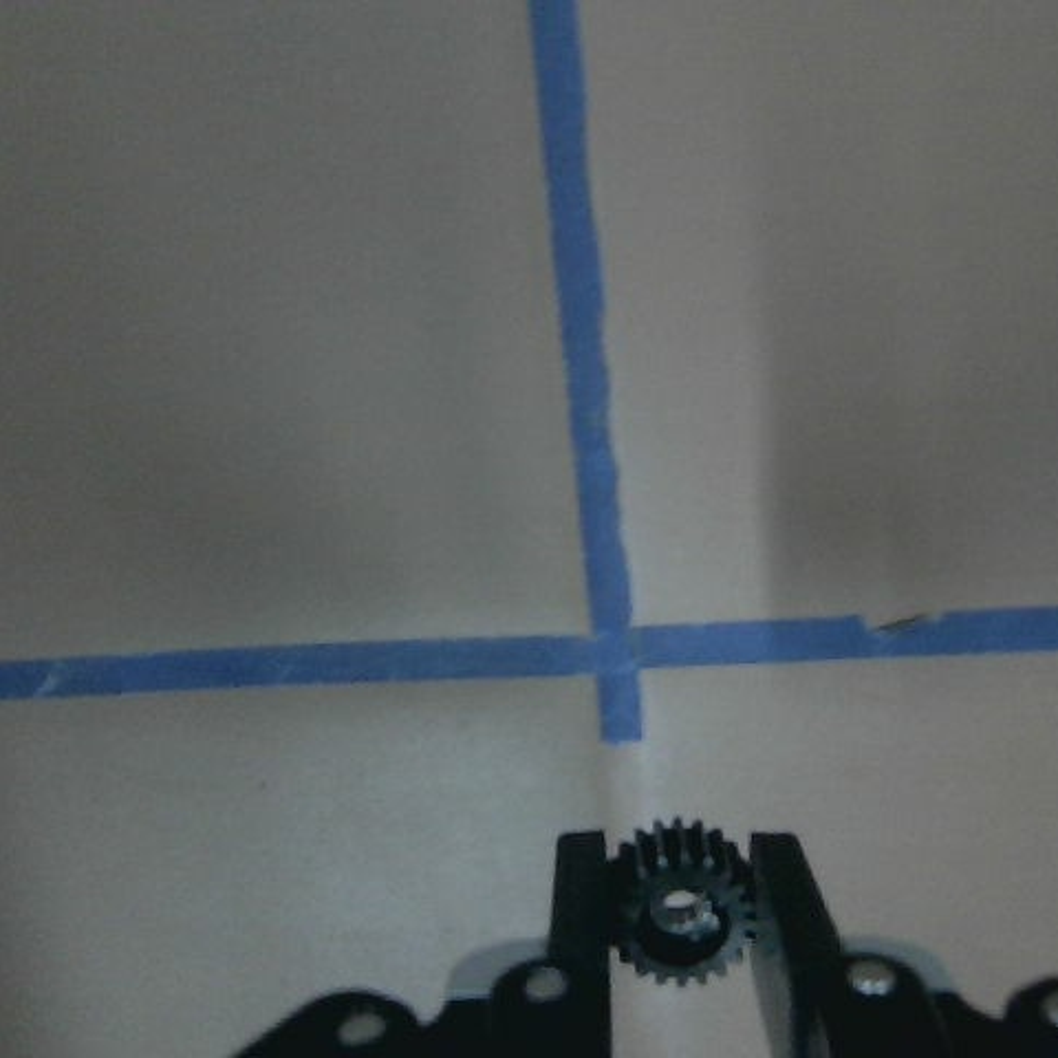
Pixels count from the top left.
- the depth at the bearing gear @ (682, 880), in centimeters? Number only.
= 14
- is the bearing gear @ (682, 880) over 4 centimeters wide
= No
